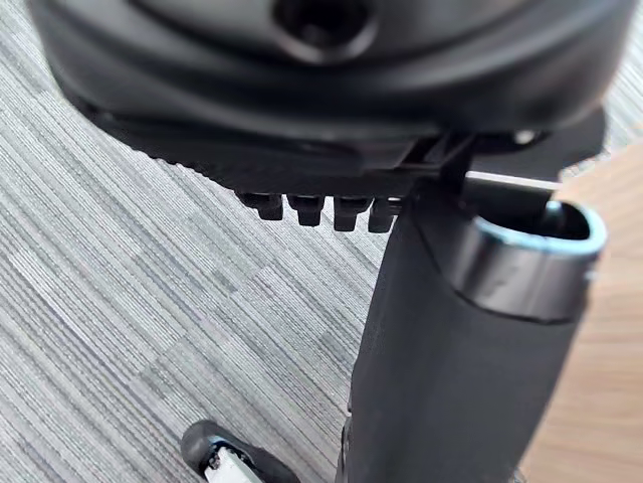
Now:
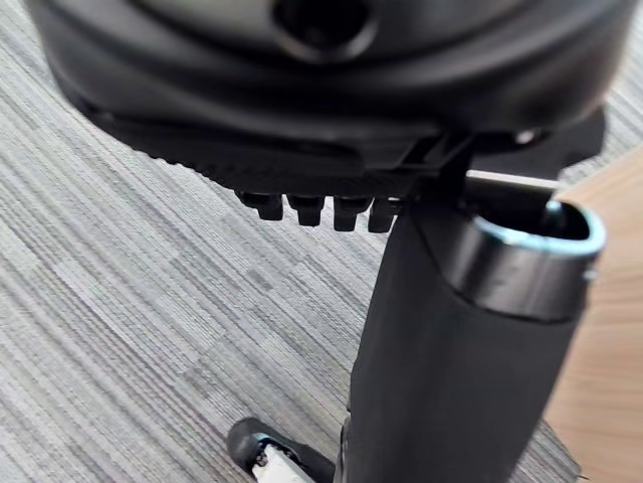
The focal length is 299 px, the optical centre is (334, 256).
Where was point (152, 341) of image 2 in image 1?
[108, 339]
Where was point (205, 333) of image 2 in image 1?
[164, 333]
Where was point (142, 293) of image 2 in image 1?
[100, 288]
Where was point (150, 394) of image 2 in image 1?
[104, 393]
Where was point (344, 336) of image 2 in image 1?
[306, 341]
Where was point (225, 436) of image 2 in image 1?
[180, 437]
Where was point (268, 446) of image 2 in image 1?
[222, 449]
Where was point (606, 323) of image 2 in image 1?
hidden
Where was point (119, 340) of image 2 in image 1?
[74, 336]
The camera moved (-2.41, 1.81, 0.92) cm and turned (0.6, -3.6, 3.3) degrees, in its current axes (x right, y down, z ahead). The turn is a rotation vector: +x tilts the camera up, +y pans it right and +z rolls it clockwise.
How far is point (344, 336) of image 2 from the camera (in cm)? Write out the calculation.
Same point in image 1: (306, 341)
Lens distortion: small
With the camera's turn undone = (306, 341) rotated by (-0.6, 3.6, -3.3) degrees = (330, 345)
Disparity in x = 330 - 344 = -14 px
Pixels from centre = 330 - 334 = -4 px
Depth = (focal length · move right - pixels from centre · move ahead) / disparity = (299 · (-2.41) - (-4) · 0.92) / (-14) = (-720.59 - (-3.68)) / (-14) = -716.91 / (-14) = 51.2 cm
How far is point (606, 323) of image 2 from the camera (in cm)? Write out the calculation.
Same point in image 1: hidden, so can't triangulate
Estimated depth ≈ 31.3 cm
